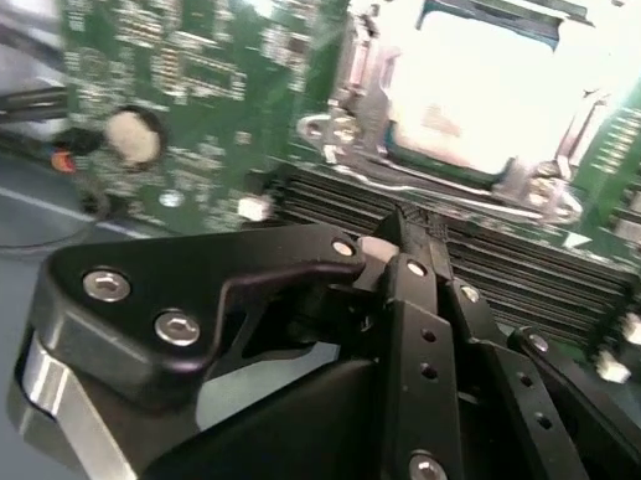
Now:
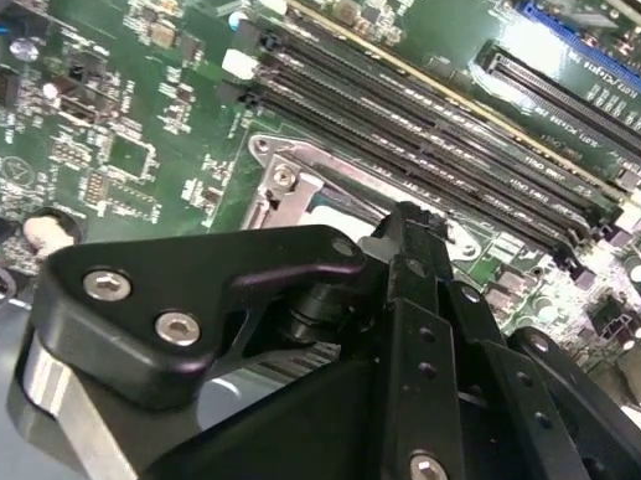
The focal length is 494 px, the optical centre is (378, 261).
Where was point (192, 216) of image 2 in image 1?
[278, 80]
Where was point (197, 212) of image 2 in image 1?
[283, 73]
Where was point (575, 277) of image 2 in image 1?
out of view
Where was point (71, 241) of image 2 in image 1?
[154, 139]
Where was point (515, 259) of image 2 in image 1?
out of view
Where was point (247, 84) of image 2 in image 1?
out of view
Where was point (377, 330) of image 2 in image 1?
on the gripper
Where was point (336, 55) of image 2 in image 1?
out of view
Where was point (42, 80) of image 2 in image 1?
out of view
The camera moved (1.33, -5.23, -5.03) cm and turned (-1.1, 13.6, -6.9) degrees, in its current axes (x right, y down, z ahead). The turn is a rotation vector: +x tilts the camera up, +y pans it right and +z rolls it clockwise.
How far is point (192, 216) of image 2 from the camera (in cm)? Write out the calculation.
Same point in image 1: (278, 80)
Lens distortion: small
Corrected for the turn = (278, 80) rotated by (1.1, -13.6, 6.9) degrees = (172, 36)
Parallax in y = 36 − 216 = -180 px
Pixels from centre = 36 − 261 = -225 px
Depth = (focal length × move down − pixels from centre × move ahead) ÷ parallax = (494 × (-5.23) − (-225) × (-5.03)) ÷ (-180) = (-2583.62 − 1131.75) ÷ (-180) = -3715.37 ÷ (-180) = 20.6 cm
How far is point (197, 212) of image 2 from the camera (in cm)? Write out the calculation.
Same point in image 1: (283, 73)
Lens distortion: small
Corrected for the turn = (283, 73) rotated by (1.1, -13.6, 6.9) degrees = (179, 29)
Parallax in y = 29 − 212 = -183 px
Pixels from centre = 29 − 261 = -232 px
Depth = (focal length × move down − pixels from centre × move ahead) ÷ parallax = (494 × (-5.23) − (-232) × (-5.03)) ÷ (-183) = (-2583.62 − 1166.96) ÷ (-183) = -3750.58 ÷ (-183) = 20.5 cm
